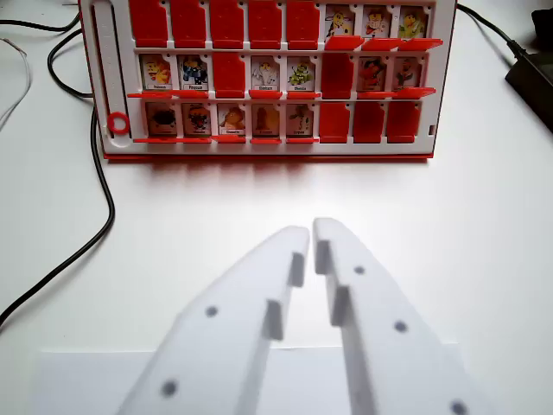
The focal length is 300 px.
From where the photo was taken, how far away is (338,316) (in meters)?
0.075

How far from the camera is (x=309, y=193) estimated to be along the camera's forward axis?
274 mm

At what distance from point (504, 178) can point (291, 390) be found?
266mm

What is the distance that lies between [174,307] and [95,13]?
9.37 inches

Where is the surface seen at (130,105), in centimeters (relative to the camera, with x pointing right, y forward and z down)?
(-13.0, 26.2, -8.2)

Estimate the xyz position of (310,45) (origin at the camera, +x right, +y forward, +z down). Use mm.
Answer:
(26, 251, -129)

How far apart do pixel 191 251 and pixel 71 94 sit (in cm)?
23.1

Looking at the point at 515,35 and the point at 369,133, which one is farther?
the point at 515,35

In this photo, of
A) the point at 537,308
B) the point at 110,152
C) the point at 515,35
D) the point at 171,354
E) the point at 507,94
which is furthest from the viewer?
the point at 515,35

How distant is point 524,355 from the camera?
0.210 metres

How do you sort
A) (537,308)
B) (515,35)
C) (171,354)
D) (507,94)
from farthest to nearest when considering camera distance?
1. (515,35)
2. (507,94)
3. (537,308)
4. (171,354)

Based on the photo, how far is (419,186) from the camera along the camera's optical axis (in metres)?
0.279

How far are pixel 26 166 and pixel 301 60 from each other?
27.0 centimetres

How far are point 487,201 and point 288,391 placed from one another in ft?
0.767

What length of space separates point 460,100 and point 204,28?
0.910 feet

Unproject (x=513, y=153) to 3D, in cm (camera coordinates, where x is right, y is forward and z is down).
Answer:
(23.3, 29.9, -4.5)

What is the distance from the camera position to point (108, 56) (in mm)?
249

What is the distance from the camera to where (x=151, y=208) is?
0.262 metres

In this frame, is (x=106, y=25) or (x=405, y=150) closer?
(x=106, y=25)

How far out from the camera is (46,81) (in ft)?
1.085

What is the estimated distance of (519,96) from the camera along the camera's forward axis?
0.338 m

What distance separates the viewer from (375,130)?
277 mm

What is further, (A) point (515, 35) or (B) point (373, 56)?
(A) point (515, 35)
